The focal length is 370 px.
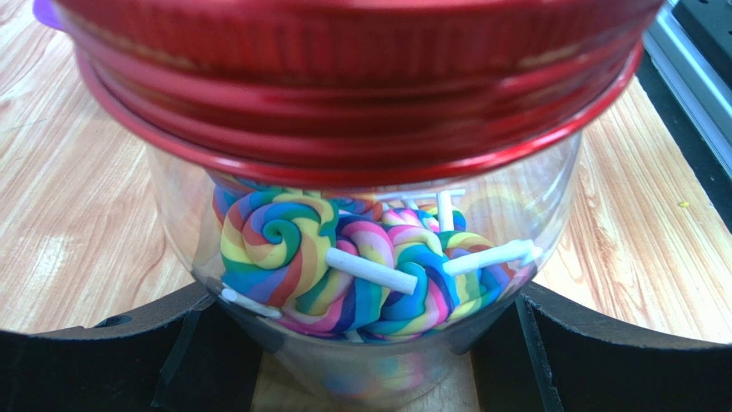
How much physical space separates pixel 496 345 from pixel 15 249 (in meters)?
0.195

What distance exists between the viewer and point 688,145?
0.713ft

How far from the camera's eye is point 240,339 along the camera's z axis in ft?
0.342

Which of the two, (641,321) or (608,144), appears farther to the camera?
(608,144)

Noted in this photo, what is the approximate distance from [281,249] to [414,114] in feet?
0.121

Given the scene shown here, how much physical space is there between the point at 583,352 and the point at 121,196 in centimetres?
19.0

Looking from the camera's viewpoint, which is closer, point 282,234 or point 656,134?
point 282,234

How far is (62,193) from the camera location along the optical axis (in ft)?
0.567

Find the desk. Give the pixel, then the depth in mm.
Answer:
[77, 197], 172 mm

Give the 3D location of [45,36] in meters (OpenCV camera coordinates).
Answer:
(-0.218, -0.116, 0.246)

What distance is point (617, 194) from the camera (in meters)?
0.175

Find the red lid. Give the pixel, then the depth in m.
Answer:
[361,77], 0.049 m

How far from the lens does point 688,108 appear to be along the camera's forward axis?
0.235 meters

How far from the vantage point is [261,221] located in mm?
72

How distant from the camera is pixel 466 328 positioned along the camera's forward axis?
8.0 centimetres

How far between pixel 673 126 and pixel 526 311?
21.6 centimetres

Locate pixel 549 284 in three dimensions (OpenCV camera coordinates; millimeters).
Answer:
(72, 30, 149)

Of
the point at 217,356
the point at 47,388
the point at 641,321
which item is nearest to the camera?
the point at 47,388

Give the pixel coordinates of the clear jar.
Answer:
(369,206)

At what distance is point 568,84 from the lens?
5.7 cm
